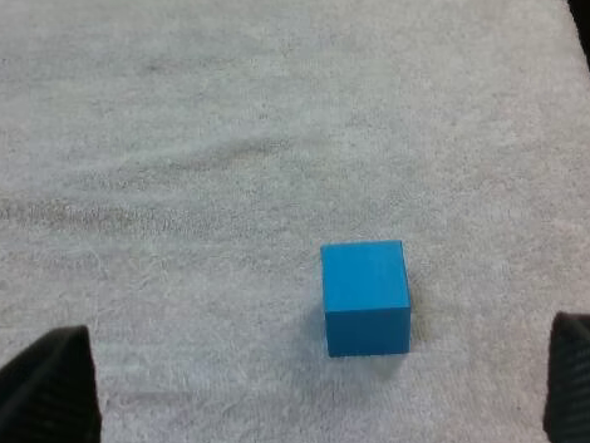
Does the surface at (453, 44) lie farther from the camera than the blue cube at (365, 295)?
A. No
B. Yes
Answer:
B. Yes
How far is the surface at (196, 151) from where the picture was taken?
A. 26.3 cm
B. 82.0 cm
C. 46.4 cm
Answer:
C. 46.4 cm
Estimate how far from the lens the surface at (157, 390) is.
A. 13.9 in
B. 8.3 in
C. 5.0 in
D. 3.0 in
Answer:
A. 13.9 in
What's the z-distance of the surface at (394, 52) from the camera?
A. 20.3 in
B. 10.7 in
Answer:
A. 20.3 in
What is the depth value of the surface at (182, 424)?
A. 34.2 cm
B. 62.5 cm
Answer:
A. 34.2 cm
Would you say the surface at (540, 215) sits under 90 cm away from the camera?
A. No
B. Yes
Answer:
B. Yes
